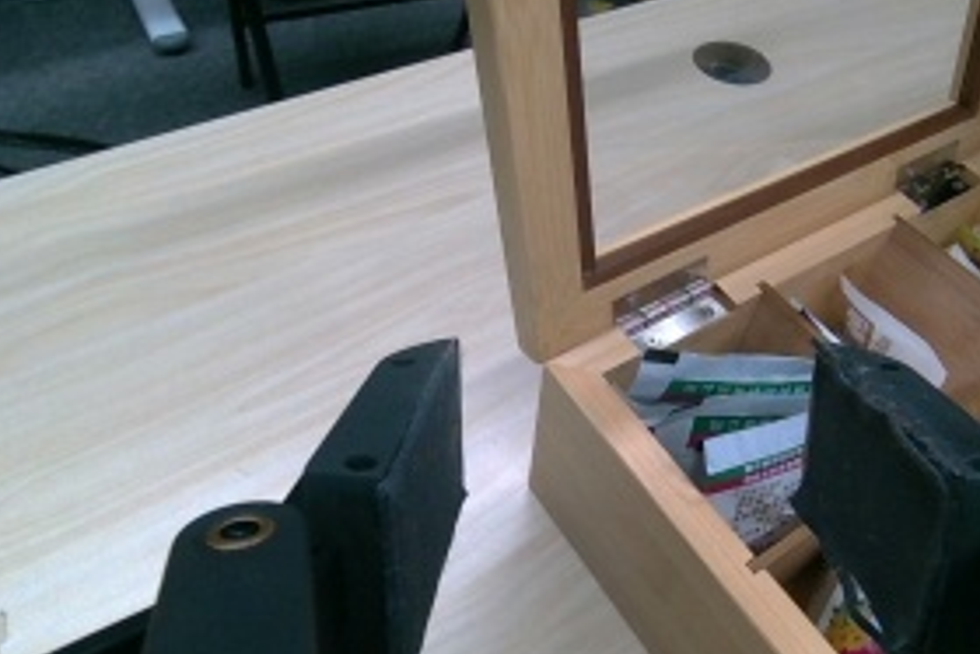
Please check if the hinge at (673, 306)'s width goes beyond 3.8 centimetres. Answer: No
Report the depth value at the hinge at (673, 306). No need to be exact. Say it as you would aloud. Answer: Twenty-four centimetres
